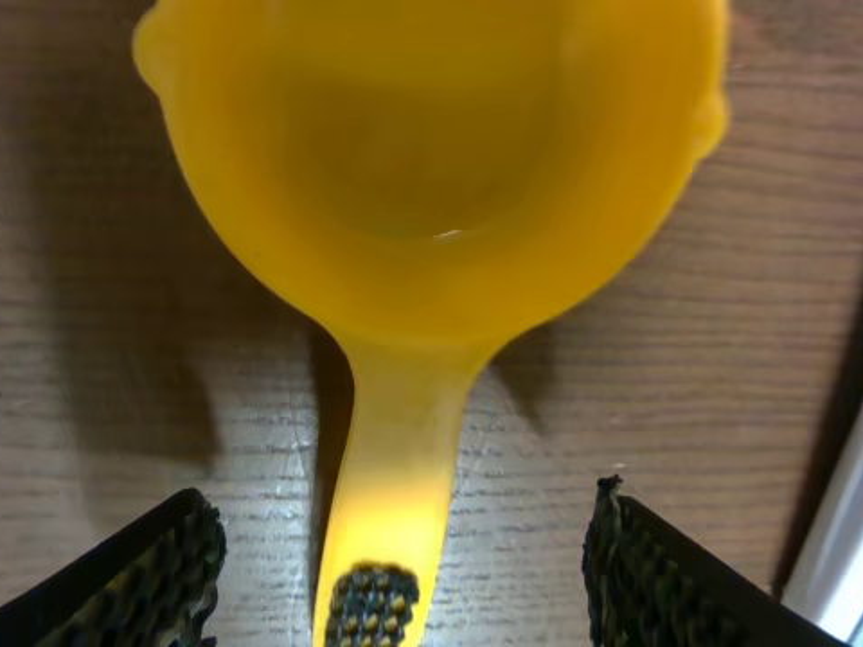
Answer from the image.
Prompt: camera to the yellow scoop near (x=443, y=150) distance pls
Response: 9.8 cm

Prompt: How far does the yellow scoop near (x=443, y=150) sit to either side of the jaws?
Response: right by 0.7 cm

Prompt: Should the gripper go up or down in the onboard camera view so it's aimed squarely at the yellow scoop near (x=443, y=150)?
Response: up

